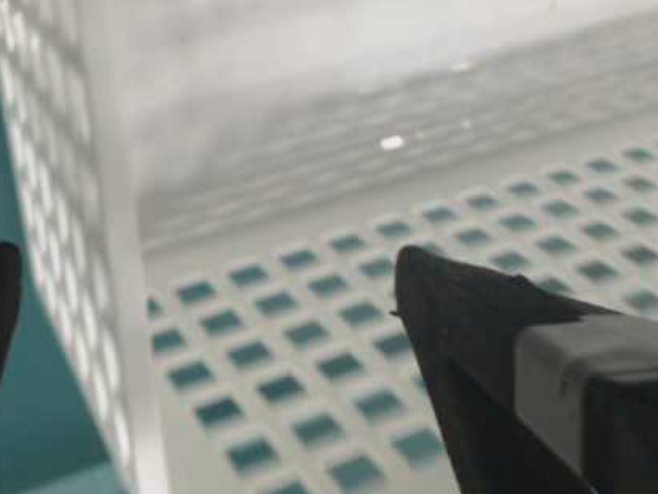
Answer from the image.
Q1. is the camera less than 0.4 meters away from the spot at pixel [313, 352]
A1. yes

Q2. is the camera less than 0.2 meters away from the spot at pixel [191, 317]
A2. no

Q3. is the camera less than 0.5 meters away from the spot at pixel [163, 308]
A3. yes

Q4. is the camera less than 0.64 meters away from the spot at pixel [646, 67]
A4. yes

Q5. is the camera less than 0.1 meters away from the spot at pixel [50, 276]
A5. no

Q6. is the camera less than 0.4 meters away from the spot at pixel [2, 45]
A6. yes

